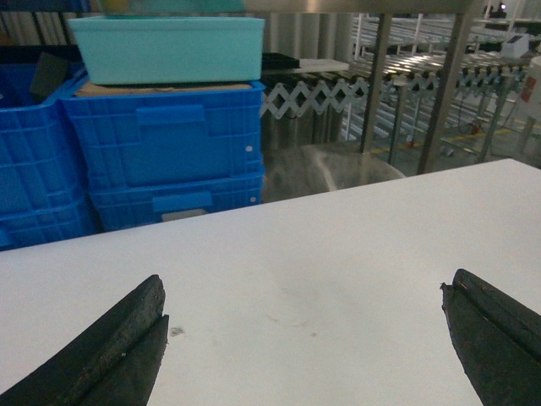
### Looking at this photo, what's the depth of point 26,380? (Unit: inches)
about 2.5 in

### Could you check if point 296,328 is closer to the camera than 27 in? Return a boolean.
true

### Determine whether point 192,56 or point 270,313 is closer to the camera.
point 270,313

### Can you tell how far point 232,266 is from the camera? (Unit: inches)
about 19.8 in

